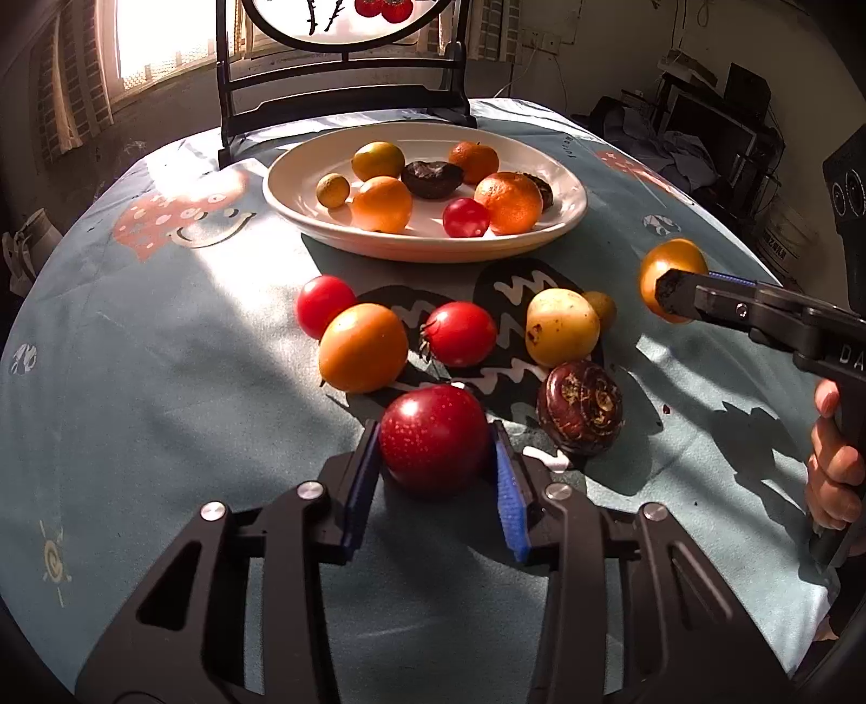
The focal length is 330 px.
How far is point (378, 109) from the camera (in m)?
0.397
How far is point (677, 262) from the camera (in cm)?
11.1
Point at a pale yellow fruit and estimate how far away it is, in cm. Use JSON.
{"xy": [563, 328], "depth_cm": 13.7}
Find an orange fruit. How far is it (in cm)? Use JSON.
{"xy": [512, 199], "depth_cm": 18.9}
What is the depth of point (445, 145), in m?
0.313
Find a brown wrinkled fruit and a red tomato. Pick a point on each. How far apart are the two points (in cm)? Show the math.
Brown wrinkled fruit: pixel (578, 409), depth ~ 12.1 cm
Red tomato: pixel (323, 297), depth ~ 14.6 cm
Gap across the image ~ 11.8 cm
Depth gap = 14.6 - 12.1 = 2.5 cm
Distance = sqrt(gap across the image**2 + depth gap**2) = sqrt(11.8**2 + 2.5**2) = 12.1 cm
